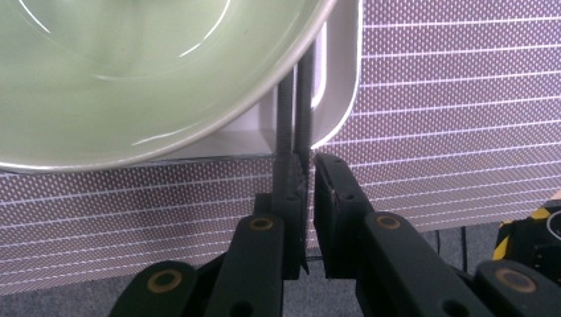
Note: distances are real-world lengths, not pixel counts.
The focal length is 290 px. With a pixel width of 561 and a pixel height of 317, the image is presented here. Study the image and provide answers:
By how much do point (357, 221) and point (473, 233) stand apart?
118.3 centimetres

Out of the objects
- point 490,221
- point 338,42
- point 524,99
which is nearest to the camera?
point 338,42

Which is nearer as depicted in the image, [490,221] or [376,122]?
[376,122]

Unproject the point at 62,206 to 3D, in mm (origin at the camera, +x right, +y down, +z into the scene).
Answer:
(-97, 21, 127)

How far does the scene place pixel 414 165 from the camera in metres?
0.151

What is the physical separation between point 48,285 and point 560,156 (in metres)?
0.308

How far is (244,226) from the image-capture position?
0.070 meters

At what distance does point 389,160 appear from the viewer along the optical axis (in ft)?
0.480

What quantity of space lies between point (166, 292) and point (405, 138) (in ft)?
0.420

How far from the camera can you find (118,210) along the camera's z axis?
5.27 inches

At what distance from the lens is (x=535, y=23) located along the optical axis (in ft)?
0.451

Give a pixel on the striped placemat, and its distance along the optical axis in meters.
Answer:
[455,99], 0.141 meters

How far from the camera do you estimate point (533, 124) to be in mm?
153

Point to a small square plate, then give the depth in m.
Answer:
(334, 99), 0.121 m

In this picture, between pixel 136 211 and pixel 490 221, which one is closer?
pixel 136 211

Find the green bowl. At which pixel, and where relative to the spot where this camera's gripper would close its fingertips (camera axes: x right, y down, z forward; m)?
(146, 73), offset (-0.057, -0.038, -0.009)

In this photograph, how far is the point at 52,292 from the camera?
0.797 meters

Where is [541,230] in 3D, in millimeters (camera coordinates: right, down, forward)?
(962, 263, 1051)

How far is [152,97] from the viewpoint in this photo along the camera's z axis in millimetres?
89

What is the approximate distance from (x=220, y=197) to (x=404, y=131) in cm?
9.6
